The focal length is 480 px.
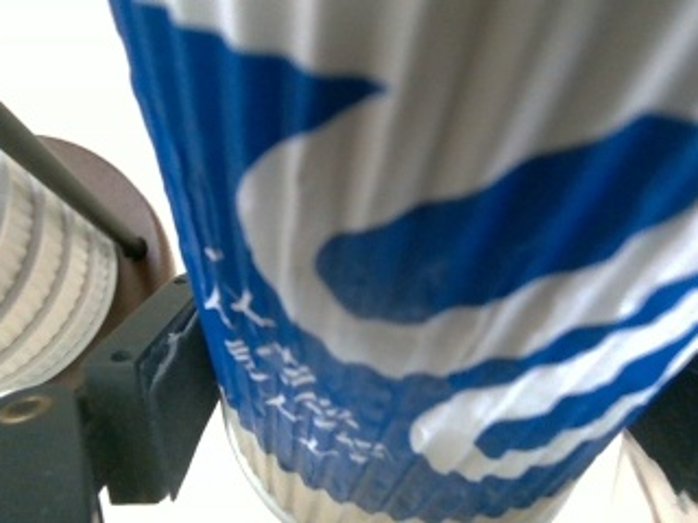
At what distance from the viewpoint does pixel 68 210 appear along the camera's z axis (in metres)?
0.129

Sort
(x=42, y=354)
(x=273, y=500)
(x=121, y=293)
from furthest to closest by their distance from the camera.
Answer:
(x=121, y=293), (x=42, y=354), (x=273, y=500)

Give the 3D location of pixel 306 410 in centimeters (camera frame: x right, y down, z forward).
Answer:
(-0.6, 2.1, 6.8)

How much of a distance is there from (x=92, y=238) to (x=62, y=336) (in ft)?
0.097

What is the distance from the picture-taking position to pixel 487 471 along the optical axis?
0.071 m

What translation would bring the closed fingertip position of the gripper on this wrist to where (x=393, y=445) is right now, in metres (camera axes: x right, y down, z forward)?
(-0.006, 0.019, -0.045)

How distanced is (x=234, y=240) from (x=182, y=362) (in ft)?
0.111

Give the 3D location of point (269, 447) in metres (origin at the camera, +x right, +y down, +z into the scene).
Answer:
(-0.013, 0.031, 0.079)

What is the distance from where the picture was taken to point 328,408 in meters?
0.066

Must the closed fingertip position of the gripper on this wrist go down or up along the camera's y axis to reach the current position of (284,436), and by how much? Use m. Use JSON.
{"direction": "down", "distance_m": 0.020}

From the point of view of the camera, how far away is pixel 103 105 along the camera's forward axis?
0.626 ft

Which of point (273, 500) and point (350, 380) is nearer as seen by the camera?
point (350, 380)

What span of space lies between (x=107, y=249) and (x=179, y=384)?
3.71 inches

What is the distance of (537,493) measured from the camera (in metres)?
0.077

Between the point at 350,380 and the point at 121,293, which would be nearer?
the point at 350,380

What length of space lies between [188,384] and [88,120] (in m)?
0.153

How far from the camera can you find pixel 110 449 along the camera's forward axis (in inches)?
2.75

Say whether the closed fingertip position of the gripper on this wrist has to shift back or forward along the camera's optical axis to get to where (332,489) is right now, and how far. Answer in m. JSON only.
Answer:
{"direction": "back", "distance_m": 0.034}

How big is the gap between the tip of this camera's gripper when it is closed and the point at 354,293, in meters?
0.061

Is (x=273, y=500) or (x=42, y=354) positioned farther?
(x=42, y=354)

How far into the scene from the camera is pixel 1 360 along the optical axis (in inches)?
4.76

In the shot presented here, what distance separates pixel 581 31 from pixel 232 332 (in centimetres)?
5.2

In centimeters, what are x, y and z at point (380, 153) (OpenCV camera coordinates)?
(0.3, -1.0, 4.2)

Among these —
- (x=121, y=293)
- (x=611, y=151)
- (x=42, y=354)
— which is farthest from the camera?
(x=121, y=293)

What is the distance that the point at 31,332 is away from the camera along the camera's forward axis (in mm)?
123

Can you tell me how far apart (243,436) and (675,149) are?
7.5cm

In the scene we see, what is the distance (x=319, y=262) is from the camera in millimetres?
52
